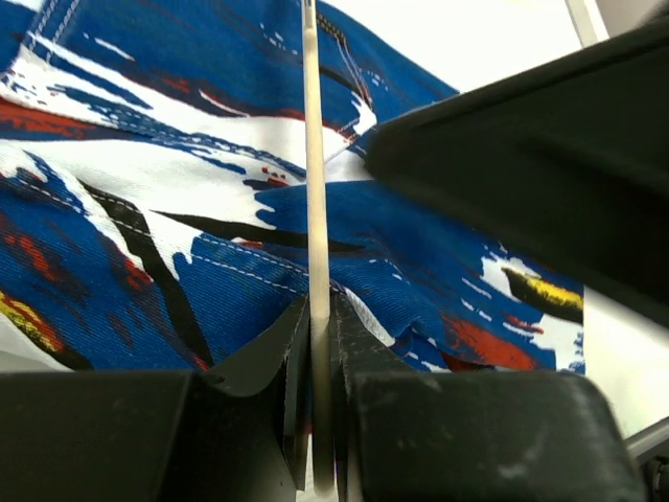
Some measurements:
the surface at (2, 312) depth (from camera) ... 13.5 centimeters
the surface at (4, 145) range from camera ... 14.6 centimeters
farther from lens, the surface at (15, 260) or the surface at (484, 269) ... The surface at (484, 269)
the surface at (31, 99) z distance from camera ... 16.2 centimeters
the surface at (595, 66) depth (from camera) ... 7.8 centimeters
